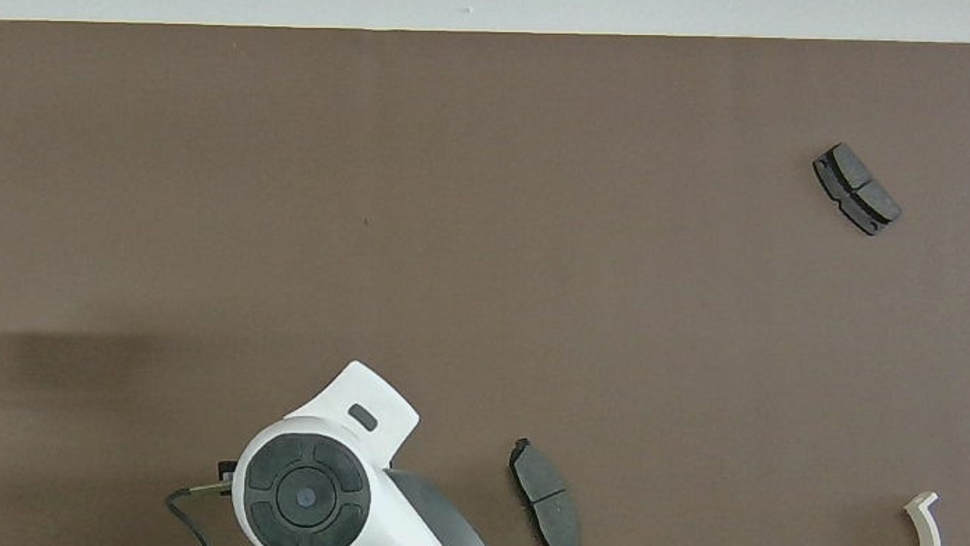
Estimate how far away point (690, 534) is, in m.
0.863
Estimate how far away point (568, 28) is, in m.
0.934
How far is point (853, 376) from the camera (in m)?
0.888
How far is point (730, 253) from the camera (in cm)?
89.8
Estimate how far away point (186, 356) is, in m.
0.888
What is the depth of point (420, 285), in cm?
89.6
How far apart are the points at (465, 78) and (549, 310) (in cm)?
24.2
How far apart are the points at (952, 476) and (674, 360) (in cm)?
27.3
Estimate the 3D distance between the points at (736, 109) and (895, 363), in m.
0.283
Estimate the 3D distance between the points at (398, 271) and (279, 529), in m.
0.433
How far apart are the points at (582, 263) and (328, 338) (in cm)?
24.9
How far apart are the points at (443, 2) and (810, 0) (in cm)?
36.3
